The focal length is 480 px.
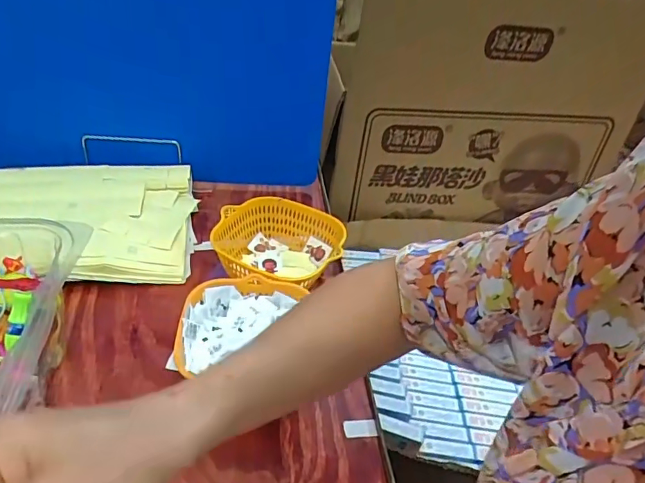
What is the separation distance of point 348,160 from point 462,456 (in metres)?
0.521

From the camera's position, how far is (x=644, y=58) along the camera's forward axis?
85.1 centimetres

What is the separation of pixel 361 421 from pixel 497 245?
24.3 centimetres

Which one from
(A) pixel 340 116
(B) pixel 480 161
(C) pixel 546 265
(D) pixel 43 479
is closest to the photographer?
(D) pixel 43 479

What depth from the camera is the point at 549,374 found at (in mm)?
268

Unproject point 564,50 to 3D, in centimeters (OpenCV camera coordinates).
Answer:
(38.2, -30.5, 80.2)

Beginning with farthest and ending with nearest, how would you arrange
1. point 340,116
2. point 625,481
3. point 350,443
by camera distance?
1. point 340,116
2. point 350,443
3. point 625,481

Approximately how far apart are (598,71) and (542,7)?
0.183 m

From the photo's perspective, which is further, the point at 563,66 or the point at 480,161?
the point at 480,161

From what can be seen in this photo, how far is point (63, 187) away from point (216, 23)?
14.46 inches

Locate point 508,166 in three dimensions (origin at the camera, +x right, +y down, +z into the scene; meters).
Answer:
(0.339, -0.138, 0.917)

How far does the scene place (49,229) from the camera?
1.445 ft

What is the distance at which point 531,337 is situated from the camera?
0.291 m

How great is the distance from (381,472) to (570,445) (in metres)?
0.237

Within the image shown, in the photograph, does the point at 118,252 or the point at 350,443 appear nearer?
the point at 350,443

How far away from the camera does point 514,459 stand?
0.245 metres

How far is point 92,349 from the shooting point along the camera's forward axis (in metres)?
0.490

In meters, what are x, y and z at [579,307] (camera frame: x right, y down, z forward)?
(0.125, 0.032, 0.247)

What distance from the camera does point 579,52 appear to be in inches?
31.98

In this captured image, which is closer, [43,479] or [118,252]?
[43,479]

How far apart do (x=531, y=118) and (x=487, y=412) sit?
50.1 centimetres

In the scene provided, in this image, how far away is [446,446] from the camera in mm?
645

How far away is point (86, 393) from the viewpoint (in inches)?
17.61
